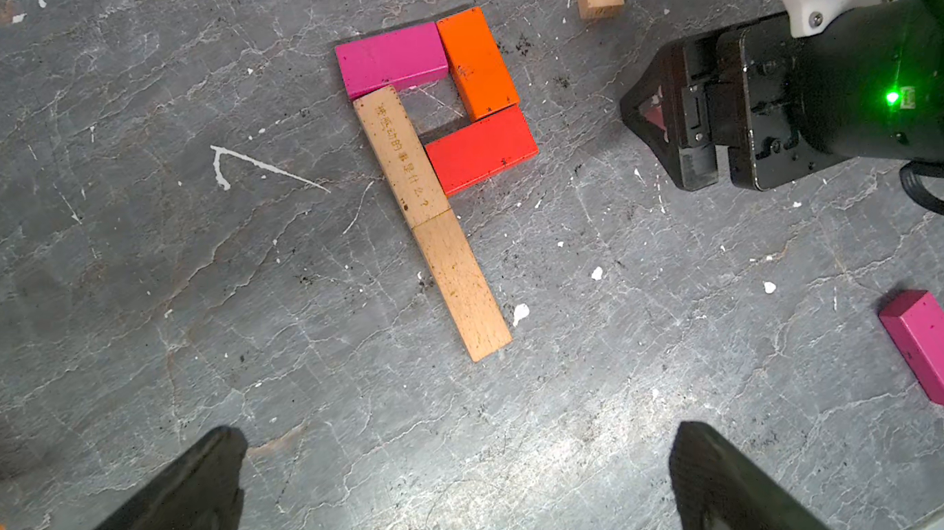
Q1. Determine the physical width of the red block at (481, 148). Tell me briefly.
A1. Roughly 0.030 m.

Q2. The length of the red block at (481, 148) is what? Tell me briefly.
A2. My estimate is 0.059 m.

Q3. Give the 3D distance separating the red block at (481, 148) and the magenta at (390, 57). Tell me briefly.
A3. 0.071 m

